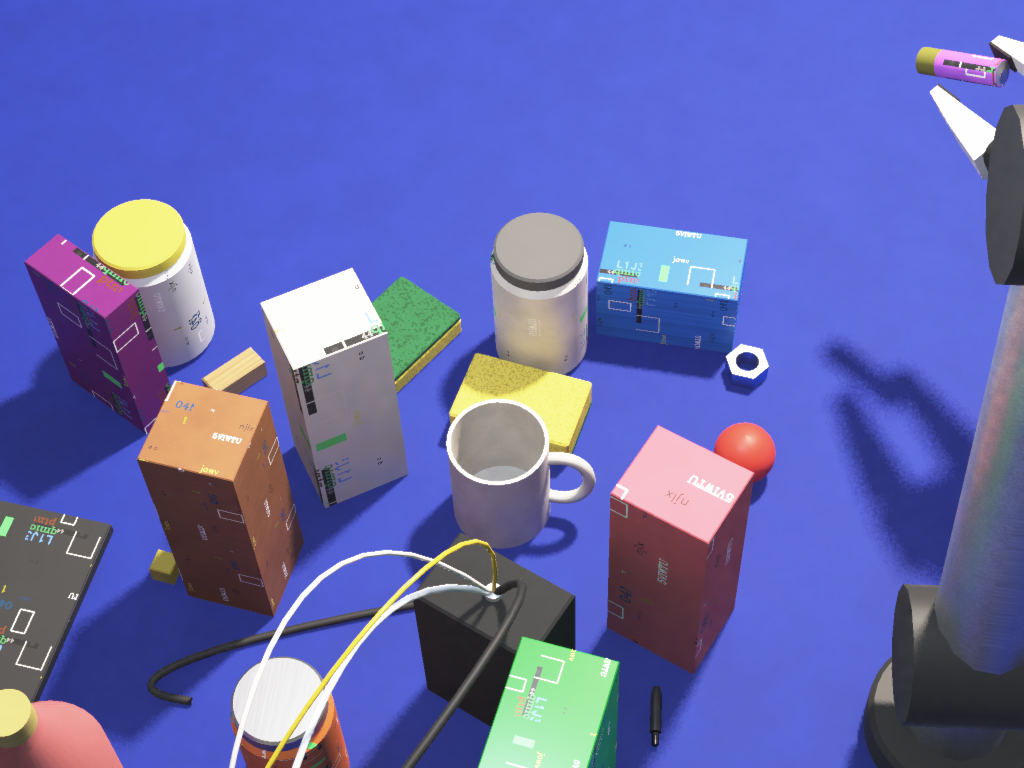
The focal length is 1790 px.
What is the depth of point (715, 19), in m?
1.784
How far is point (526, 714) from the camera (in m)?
1.132
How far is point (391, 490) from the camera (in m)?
1.480
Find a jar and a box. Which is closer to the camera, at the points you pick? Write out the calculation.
Jar: pixel (540, 292), depth: about 144.0 cm
Box: pixel (223, 496), depth: about 127.1 cm
Depths: 127.1 < 144.0
Closer to the camera: box
